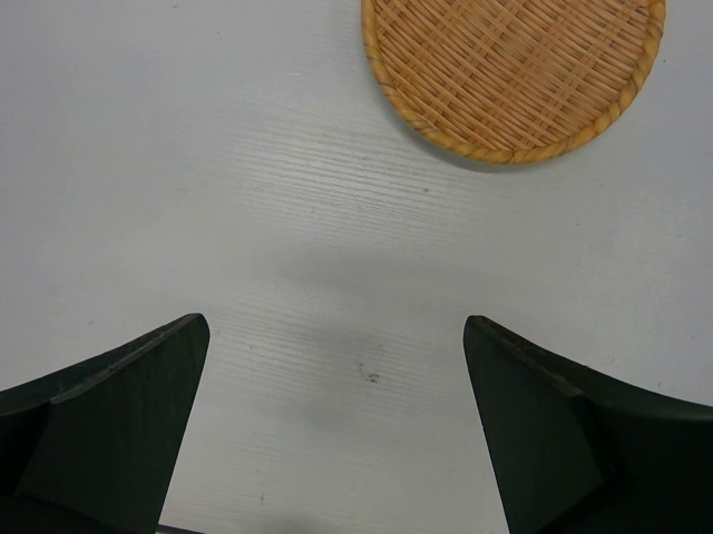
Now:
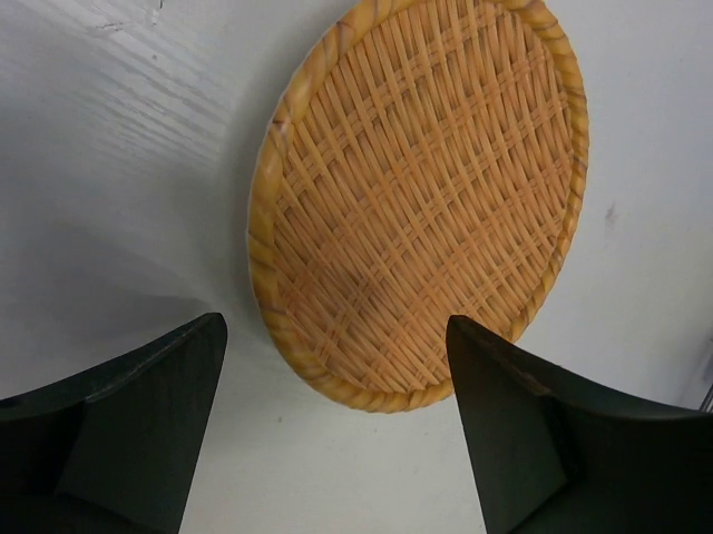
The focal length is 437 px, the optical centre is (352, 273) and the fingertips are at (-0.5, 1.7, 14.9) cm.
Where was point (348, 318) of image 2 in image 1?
[446, 98]
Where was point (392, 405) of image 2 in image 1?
[496, 156]
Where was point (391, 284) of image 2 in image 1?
[483, 72]
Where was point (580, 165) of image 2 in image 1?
out of view
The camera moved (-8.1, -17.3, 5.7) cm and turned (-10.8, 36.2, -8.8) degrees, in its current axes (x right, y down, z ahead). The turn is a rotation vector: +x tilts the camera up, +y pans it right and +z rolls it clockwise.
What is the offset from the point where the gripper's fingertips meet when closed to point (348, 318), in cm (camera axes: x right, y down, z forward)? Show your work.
Match in image 1: (446, 98)
Lens distortion: small
Without the rotation = (446, 98) rotated by (10.8, -36.2, 8.8) degrees = (191, -25)
Disparity in y = -25 - 318 = -343 px
Pixels from centre = -25 - 273 = -298 px
Depth = (focal length · move down - pixels from centre · move ahead) / disparity = (437 · (-17.3) - (-298) · 5.7) / (-343) = (-7560.1 - (-1698.6)) / (-343) = -5861.5 / (-343) = 17.1 cm
Right of the camera = (x - centre x) · depth / focal length = (348 - 352) · 17.1 / 437 = -0.2 cm
Down from the camera = (y - centre y) · depth / focal length = (318 - 273) · 17.1 / 437 = 1.8 cm
From the fingertips = (right, down, depth) - fingertips = (-0.2, 1.8, 17.1) - (-0.5, 1.7, 14.9) = (0.3, 0.1, 2.2) cm
Between the fingers? maybe
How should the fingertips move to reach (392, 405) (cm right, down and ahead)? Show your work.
Match in image 1: (496, 156)
Lens distortion: small
Without the rotation = (496, 156) rotated by (10.8, -36.2, 8.8) degrees = (235, 65)
Disparity in y = 65 - 405 = -340 px
Pixels from centre = 65 - 273 = -208 px
Depth = (focal length · move down - pixels from centre · move ahead) / disparity = (437 · (-17.3) - (-208) · 5.7) / (-340) = (-7560.1 - (-1185.6)) / (-340) = -6374.5 / (-340) = 18.7 cm
Right of the camera = (x - centre x) · depth / focal length = (392 - 352) · 18.7 / 437 = 1.7 cm
Down from the camera = (y - centre y) · depth / focal length = (405 - 273) · 18.7 / 437 = 5.6 cm
From the fingertips = (right, down, depth) - fingertips = (1.7, 5.6, 18.7) - (-0.5, 1.7, 14.9) = (2.2, 3.9, 3.8) cm
Between the fingers? no
